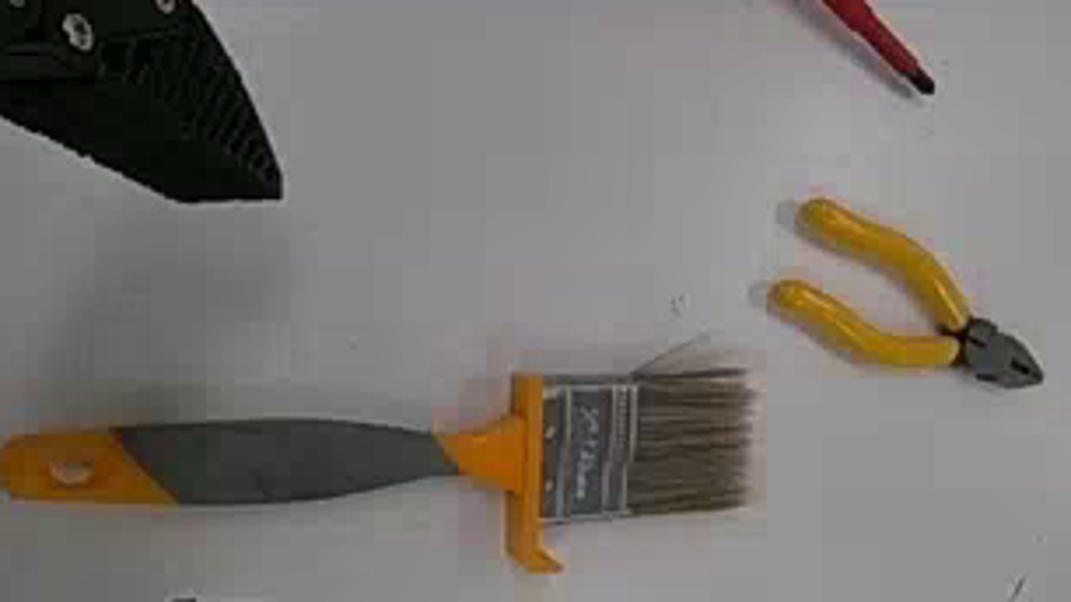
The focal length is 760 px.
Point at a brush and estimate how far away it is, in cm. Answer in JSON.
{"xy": [610, 449], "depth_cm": 24.7}
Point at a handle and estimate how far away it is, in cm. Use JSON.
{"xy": [859, 236], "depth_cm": 28.3}
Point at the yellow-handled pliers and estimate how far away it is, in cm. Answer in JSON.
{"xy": [971, 344], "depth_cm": 32.0}
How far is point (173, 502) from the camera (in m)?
0.197
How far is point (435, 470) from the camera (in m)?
0.224
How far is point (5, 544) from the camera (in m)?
0.196
